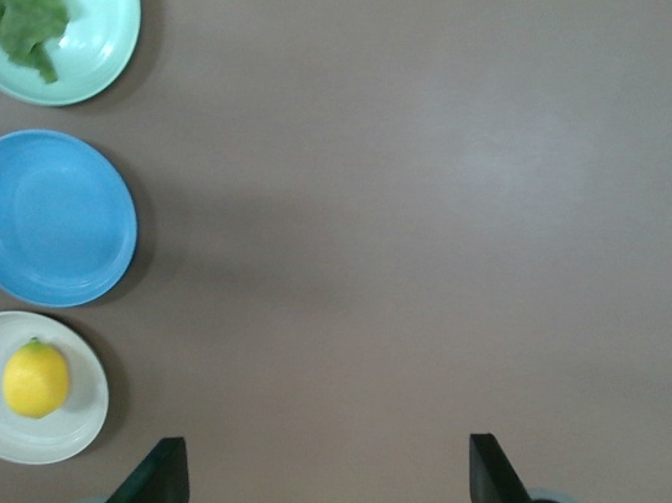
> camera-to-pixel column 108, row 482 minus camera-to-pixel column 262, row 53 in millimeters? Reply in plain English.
Depth difference is 108 mm.
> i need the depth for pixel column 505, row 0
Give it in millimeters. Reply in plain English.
Depth: 499 mm.
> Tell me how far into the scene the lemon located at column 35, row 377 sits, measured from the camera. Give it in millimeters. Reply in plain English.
It's about 547 mm away.
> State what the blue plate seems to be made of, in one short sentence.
It seems to be made of plastic.
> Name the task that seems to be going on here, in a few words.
Sorting play food onto plates
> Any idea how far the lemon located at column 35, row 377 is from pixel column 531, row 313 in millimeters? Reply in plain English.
Straight line: 575 mm.
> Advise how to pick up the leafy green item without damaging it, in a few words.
Pinch it gently, without crushing
